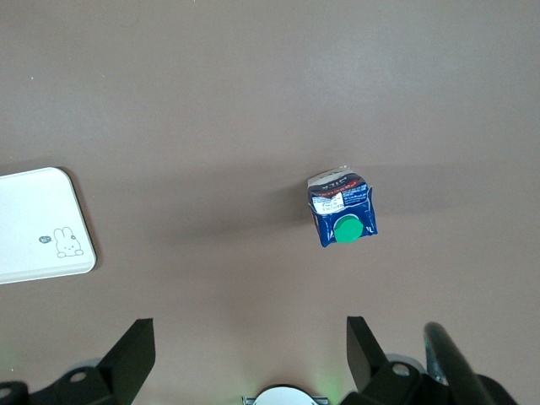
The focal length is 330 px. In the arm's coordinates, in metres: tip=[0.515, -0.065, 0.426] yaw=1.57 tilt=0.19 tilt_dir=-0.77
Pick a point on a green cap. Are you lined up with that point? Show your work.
Green cap: at (348, 228)
Where the gripper would land: (295, 177)
Offset right in the image ≈ 0.071 m
Offset up in the image ≈ -0.023 m
Image right, in the arm's axes = (cos(yaw), sin(yaw)) = (cos(1.57), sin(1.57)) = (0.001, 1.000)
Image up, in the arm's axes = (-sin(yaw), cos(yaw)) = (-1.000, 0.001)
Move = offset right × image right + offset up × image up = 0.071 × (0.001, 1.000) + (-0.023) × (-1.000, 0.001) = (0.023, 0.071) m
Goal = tip + move = (0.515, -0.065) + (0.023, 0.071) = (0.538, 0.006) m
Distance to move = √(0.023² + 0.071²) = 0.075 m
Lined up (within 0.02 m)? 0.075 ≥ 0.02, so no
